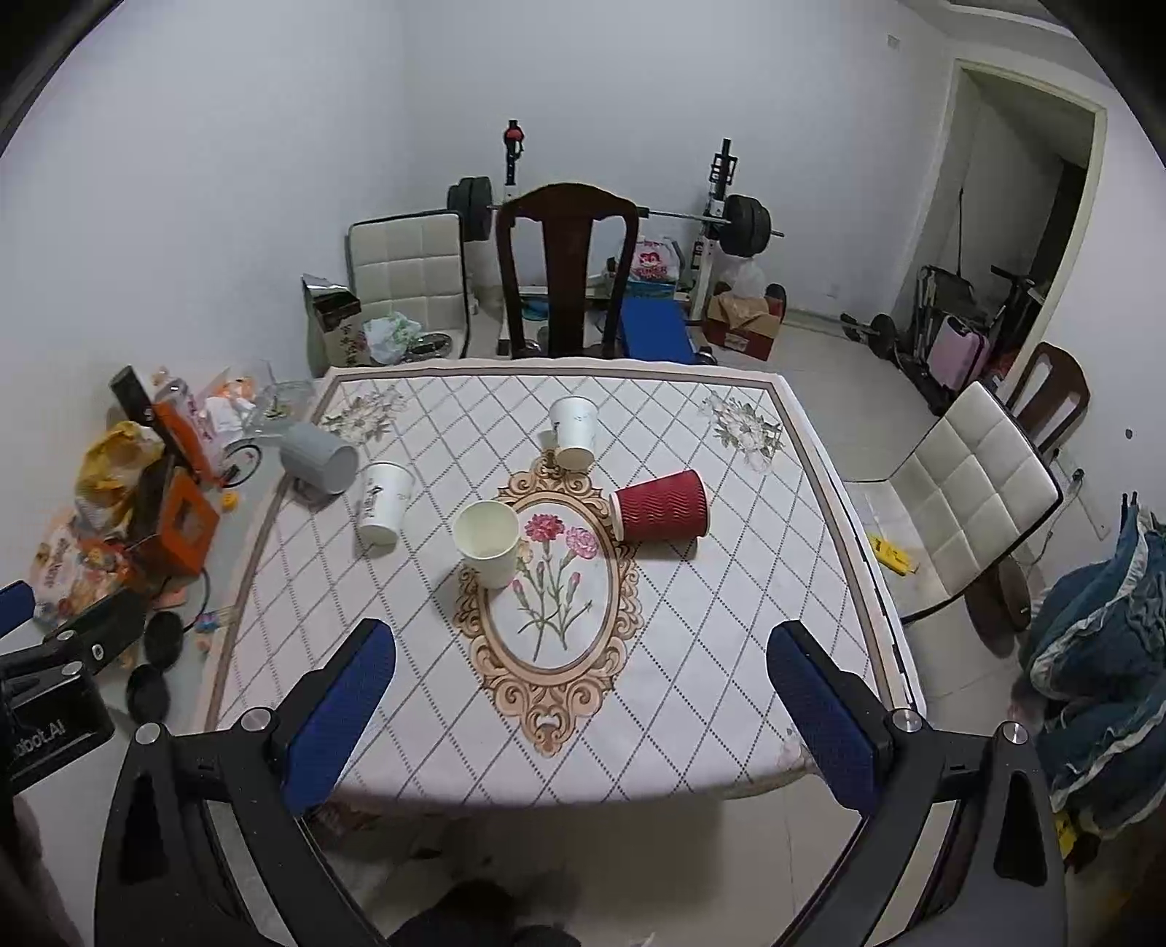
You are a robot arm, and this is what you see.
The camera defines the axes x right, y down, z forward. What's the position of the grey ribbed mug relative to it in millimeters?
(-366, -55, 540)
